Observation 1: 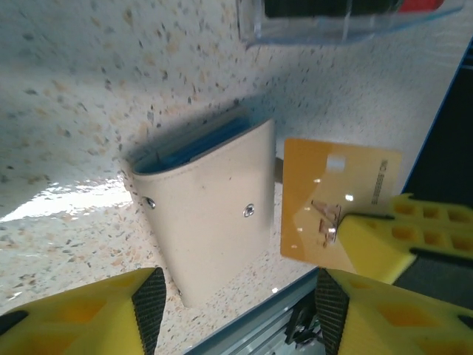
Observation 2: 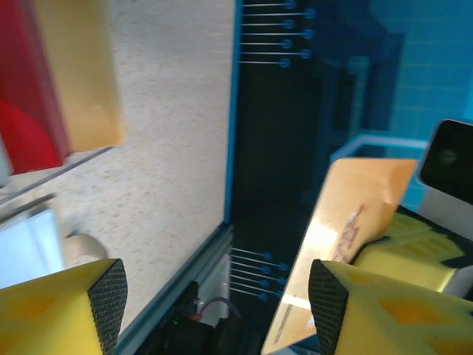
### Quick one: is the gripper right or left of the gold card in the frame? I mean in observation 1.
left

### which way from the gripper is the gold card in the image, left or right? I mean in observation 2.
left

